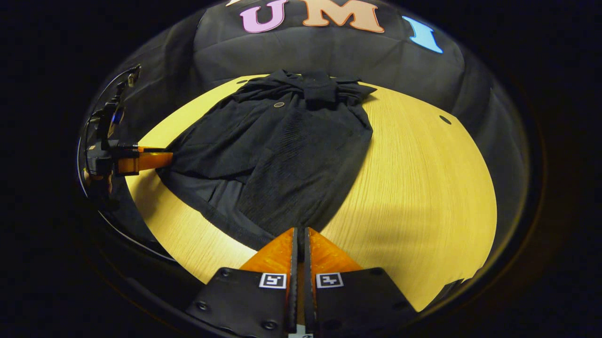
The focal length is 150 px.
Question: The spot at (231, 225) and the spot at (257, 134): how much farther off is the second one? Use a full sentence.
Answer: Relative to the camera, the spot at (257, 134) is deeper than the spot at (231, 225) by 0.065 metres.

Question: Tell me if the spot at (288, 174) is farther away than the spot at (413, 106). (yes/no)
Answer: No.

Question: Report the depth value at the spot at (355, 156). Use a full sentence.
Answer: The distance between the lens and the spot at (355, 156) is 0.205 metres.

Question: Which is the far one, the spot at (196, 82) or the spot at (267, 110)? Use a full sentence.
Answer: Between the spot at (267, 110) and the spot at (196, 82), the one that lies farther from the camera is the spot at (196, 82).

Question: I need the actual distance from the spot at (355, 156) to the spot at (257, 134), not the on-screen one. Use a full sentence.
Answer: The estimated distance from the spot at (257, 134) to the spot at (355, 156) is 0.149 metres.

